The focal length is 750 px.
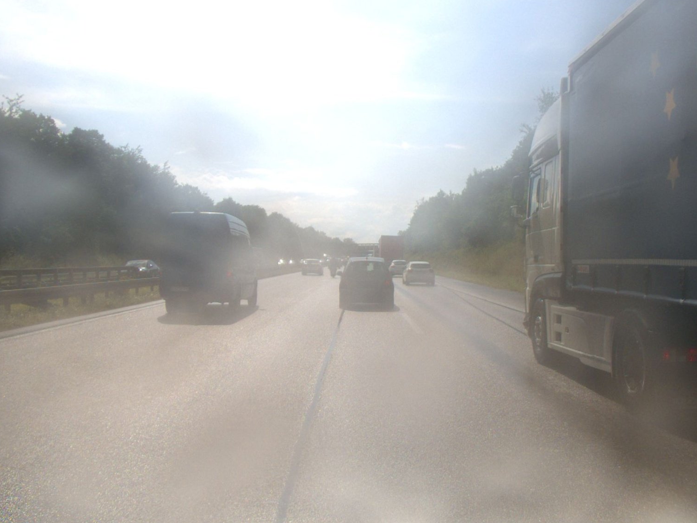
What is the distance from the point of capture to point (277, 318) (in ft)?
61.9

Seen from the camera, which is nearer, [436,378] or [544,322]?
[436,378]

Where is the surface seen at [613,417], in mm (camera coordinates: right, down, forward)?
(2612, 1460, 7268)

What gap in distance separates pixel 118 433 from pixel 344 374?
12.9 ft

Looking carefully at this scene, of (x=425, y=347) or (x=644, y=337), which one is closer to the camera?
(x=644, y=337)

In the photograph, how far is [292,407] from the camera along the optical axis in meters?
7.71

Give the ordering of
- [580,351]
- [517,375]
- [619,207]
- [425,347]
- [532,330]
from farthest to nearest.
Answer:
[425,347]
[532,330]
[517,375]
[580,351]
[619,207]

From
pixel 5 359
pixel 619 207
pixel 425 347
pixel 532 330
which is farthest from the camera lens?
pixel 425 347

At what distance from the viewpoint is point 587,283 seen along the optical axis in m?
9.10

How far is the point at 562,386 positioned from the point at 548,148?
3.74m

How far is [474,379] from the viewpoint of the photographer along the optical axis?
9.44 m

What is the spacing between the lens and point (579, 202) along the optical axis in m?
9.95

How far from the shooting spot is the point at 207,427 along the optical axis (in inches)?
265

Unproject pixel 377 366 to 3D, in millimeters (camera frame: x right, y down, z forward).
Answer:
(413, 1409, 10531)

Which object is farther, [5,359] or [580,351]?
[5,359]

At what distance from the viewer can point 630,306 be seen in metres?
8.92

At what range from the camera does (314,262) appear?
69161 mm

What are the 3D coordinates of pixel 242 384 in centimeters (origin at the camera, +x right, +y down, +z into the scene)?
(-126, 140, 894)

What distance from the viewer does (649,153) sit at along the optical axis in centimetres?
725

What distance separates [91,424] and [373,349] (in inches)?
248

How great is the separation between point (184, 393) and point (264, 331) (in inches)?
271

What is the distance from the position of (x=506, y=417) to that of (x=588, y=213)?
2.82 metres

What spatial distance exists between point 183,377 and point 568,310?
5094 mm
